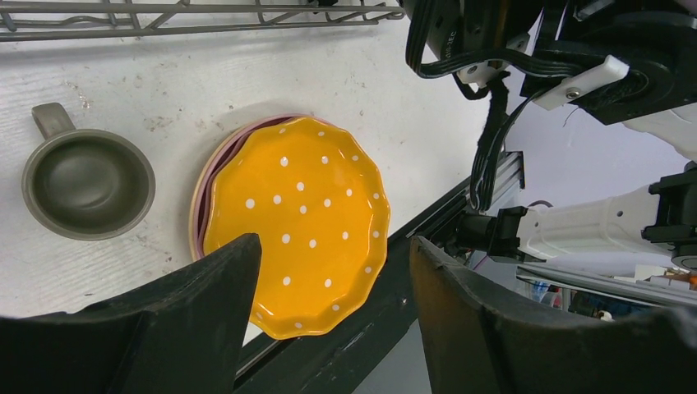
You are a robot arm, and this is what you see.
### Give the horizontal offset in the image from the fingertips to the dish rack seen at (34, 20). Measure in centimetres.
19.3 cm to the left

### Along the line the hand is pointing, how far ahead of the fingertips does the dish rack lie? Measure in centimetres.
~14.5 cm

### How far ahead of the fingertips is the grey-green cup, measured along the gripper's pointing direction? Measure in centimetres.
~8.3 cm

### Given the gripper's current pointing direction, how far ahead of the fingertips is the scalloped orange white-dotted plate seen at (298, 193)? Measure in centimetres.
~13.0 cm

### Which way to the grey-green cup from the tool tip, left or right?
left

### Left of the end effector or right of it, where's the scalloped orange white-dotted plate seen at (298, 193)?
left

